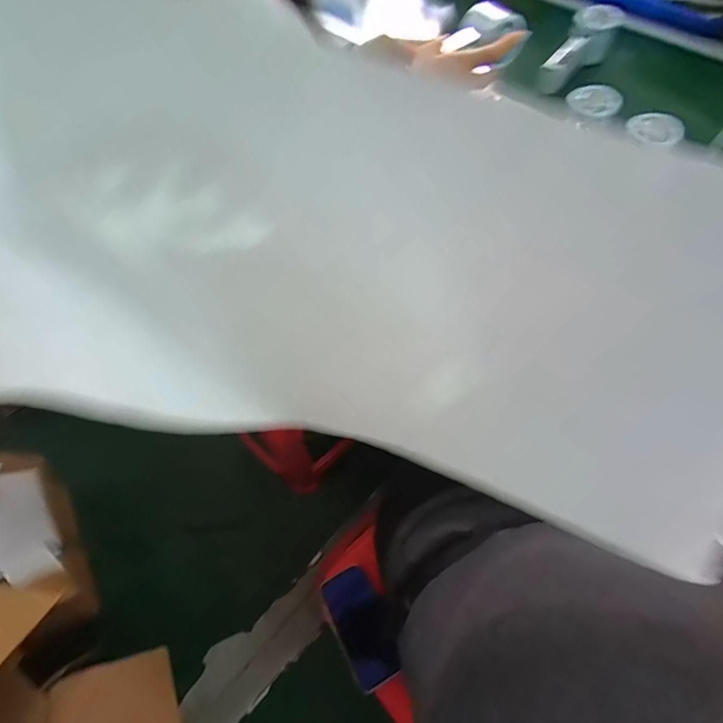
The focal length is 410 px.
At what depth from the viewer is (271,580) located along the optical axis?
0.98 meters

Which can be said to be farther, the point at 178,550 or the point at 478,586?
the point at 178,550

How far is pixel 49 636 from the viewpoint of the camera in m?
0.73

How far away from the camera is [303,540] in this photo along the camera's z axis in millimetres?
1021

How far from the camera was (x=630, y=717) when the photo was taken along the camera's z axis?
170 mm

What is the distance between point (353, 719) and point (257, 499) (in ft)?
1.67

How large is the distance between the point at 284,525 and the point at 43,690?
1.641 ft

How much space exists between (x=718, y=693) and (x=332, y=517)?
36.50 inches

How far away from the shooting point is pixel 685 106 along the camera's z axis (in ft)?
2.73

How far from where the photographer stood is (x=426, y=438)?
25.8 cm

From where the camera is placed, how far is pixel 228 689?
861 mm

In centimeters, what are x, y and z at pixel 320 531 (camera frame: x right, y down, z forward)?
(-10.4, 43.2, 103.1)

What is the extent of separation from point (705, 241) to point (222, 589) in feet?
3.52

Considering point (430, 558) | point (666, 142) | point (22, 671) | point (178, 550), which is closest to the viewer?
point (430, 558)

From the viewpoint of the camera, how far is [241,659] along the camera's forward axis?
899 millimetres

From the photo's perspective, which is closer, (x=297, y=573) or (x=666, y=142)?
(x=666, y=142)

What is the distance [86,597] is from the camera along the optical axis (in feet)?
2.65

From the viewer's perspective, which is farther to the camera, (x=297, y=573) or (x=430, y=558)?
(x=297, y=573)

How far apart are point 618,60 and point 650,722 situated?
40.23 inches

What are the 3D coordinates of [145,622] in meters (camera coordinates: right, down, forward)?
(-0.450, 0.544, 0.847)

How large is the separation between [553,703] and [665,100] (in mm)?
1078

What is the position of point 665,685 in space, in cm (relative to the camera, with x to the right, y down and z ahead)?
(13.5, 14.4, 18.0)

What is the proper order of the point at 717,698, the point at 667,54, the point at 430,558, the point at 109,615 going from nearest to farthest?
1. the point at 717,698
2. the point at 430,558
3. the point at 667,54
4. the point at 109,615
